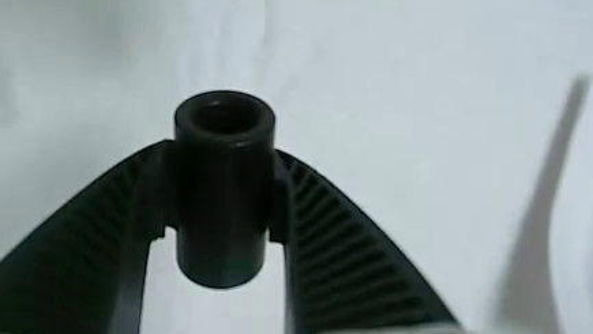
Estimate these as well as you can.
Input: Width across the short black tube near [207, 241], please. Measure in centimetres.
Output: about 2 centimetres
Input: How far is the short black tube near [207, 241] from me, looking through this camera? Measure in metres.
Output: about 0.13 metres
